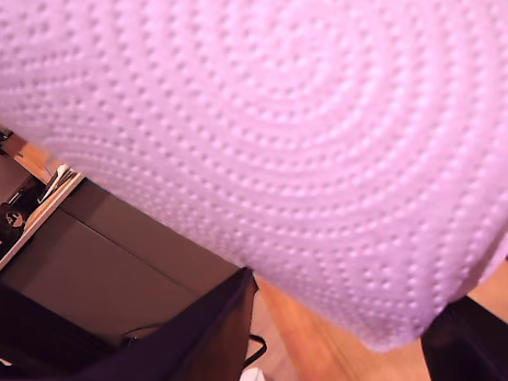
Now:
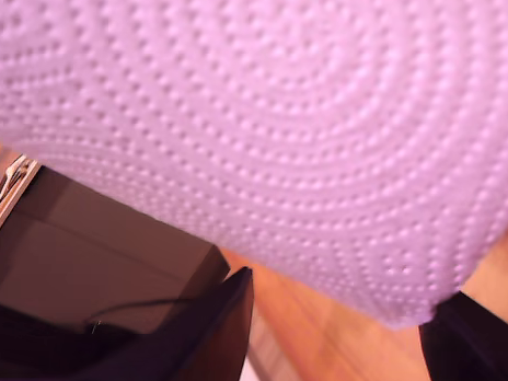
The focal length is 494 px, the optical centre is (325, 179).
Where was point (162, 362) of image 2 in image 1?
on the gripper
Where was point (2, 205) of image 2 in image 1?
[49, 201]
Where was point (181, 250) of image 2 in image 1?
[208, 269]
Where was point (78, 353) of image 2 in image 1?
hidden
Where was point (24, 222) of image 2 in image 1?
[66, 221]
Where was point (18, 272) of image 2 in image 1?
[52, 267]
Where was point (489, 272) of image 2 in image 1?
out of view
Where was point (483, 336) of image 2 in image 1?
on the gripper
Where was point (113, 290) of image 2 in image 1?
[137, 299]
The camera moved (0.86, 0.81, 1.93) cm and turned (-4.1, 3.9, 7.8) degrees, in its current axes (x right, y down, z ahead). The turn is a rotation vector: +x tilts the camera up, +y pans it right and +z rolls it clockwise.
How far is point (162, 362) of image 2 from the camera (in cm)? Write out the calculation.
Match in image 1: it moves with the camera, so can't triangulate
Depth by eye ≈ 8.4 cm
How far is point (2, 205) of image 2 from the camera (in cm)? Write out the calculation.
Match in image 1: (49, 201)
Lens distortion: small
Without the rotation = (49, 201) rotated by (4.1, -3.9, -7.8) degrees = (8, 207)
Parallax in x = 8 - 2 = 6 px, too small to triangulate
Depth by eye ≈ 235.9 cm
